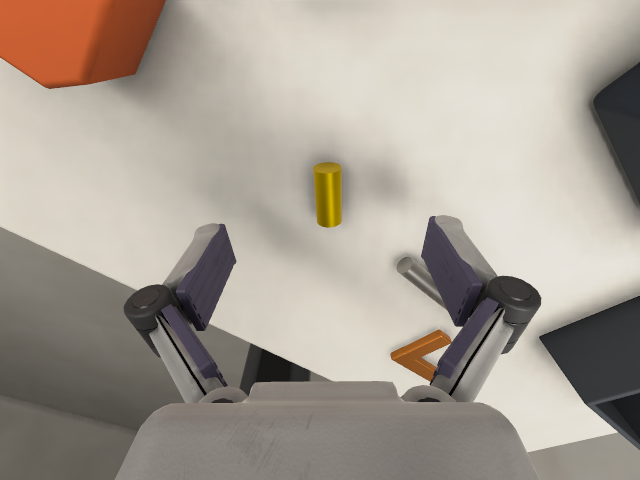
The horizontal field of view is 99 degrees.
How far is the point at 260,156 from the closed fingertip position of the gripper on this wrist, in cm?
6.4

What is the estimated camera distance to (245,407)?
0.05 m

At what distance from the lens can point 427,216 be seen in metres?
0.18

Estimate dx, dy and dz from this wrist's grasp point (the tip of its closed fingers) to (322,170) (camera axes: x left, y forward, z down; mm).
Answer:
(2, 12, -37)

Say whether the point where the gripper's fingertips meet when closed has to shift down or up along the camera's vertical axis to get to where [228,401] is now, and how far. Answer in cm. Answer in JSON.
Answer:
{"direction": "down", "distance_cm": 3.8}

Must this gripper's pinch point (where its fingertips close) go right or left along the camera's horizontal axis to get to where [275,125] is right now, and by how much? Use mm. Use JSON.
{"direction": "left", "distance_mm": 27}

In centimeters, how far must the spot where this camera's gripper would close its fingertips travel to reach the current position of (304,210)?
4.7

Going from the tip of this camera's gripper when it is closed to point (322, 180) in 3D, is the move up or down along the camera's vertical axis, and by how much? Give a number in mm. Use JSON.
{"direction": "up", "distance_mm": 32}

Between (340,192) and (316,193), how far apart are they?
0.01m

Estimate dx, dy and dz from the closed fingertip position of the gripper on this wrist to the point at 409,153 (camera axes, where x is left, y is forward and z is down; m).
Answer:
(-0.047, 0.017, -0.048)

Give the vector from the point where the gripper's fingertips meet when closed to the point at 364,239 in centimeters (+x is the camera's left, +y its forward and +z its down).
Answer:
(-2.8, 5.4, 0.0)

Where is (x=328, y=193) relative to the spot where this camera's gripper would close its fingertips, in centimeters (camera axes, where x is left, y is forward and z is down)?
(-0.2, 1.6, -2.6)

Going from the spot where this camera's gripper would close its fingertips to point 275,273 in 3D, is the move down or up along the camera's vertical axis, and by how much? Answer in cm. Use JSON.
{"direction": "down", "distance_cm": 2.7}

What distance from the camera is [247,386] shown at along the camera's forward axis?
32.31 inches

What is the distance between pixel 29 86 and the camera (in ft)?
0.45

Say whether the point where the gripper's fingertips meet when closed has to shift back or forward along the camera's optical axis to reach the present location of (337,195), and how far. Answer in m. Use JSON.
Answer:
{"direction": "forward", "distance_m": 0.018}

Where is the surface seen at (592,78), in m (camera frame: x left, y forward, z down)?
(-0.130, 0.130, -0.077)

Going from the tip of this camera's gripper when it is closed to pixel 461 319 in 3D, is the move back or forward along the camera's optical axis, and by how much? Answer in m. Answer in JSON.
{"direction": "back", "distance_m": 0.034}

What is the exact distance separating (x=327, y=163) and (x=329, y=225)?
36mm

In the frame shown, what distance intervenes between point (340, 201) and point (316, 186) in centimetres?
1.7
